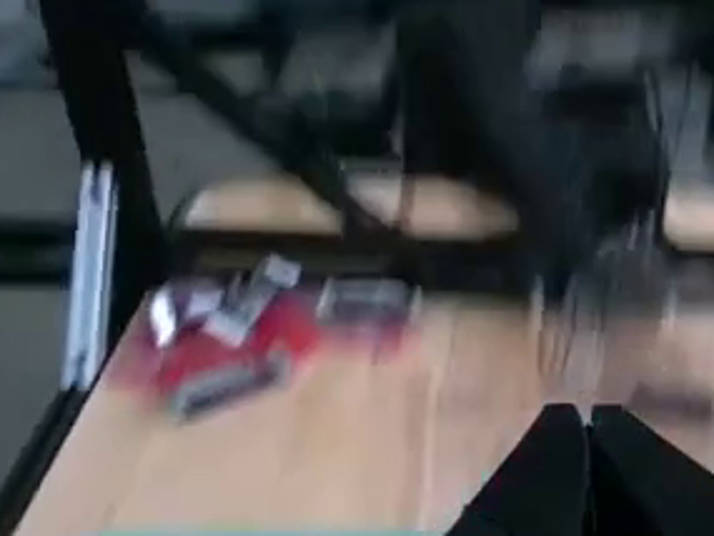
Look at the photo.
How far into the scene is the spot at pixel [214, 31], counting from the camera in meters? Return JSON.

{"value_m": 1.022}

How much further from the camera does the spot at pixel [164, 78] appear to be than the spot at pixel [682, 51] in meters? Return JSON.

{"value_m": 0.378}

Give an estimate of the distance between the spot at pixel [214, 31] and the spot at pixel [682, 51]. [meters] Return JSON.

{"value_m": 0.879}

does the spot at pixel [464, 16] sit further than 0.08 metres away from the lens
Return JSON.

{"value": true}

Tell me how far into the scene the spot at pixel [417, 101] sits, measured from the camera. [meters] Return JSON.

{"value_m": 0.205}

